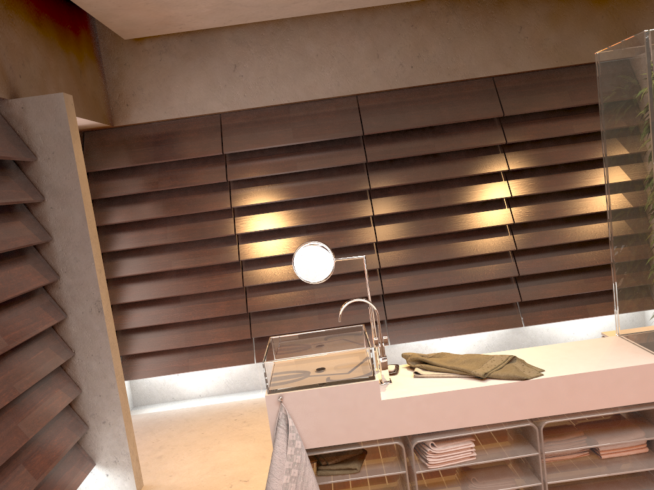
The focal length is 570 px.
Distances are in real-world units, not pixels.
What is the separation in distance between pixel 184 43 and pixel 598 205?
123 inches

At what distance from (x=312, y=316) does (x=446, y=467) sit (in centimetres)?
208

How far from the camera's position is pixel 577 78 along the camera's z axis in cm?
401

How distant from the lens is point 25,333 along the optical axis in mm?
2359

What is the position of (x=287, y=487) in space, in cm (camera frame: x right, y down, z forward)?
(-14, 88, 205)

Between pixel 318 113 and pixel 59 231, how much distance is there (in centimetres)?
199

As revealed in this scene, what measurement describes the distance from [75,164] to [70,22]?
132 centimetres

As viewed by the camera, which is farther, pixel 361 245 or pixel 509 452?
pixel 361 245

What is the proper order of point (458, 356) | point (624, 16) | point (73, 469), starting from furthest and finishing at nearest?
point (624, 16) > point (73, 469) > point (458, 356)

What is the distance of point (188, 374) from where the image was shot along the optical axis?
14.0ft

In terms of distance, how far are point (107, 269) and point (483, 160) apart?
2777mm

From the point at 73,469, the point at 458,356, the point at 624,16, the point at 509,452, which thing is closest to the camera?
the point at 509,452

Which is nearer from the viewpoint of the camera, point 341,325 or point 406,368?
point 406,368

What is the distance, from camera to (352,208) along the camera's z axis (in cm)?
401

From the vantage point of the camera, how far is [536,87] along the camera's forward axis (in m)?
4.00

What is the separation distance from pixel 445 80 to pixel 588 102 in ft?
3.27

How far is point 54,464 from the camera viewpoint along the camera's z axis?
243cm

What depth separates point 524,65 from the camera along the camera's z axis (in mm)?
3960

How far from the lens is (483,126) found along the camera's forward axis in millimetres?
4003

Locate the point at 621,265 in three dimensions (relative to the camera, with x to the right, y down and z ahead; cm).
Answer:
(121, 9, 233)

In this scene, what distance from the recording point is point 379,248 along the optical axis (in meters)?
4.09

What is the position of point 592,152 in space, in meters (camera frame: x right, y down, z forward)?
(1.87, -0.65, 3.98)
